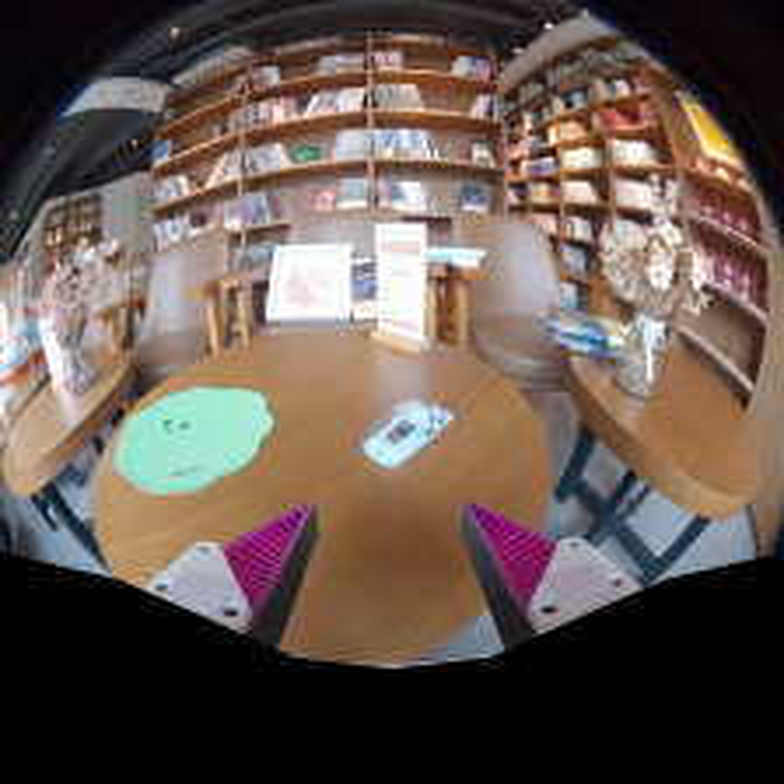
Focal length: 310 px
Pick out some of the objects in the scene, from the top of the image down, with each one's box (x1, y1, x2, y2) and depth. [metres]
book: [469, 140, 494, 164]; 1.537 m
book: [294, 144, 318, 164]; 1.584 m
book: [462, 186, 490, 214]; 1.749 m
book: [312, 189, 336, 210]; 1.816 m
brown leather chair: [259, 206, 402, 336]; 1.052 m
brown leather chair: [452, 214, 567, 392]; 1.102 m
white sign stand: [371, 224, 430, 354]; 0.474 m
brown leather chair: [130, 228, 231, 396]; 0.977 m
white framed picture: [266, 245, 354, 322]; 1.015 m
glass vase: [612, 304, 672, 399]; 0.383 m
book: [550, 304, 626, 350]; 0.530 m
green placemat: [116, 388, 273, 494]; 0.314 m

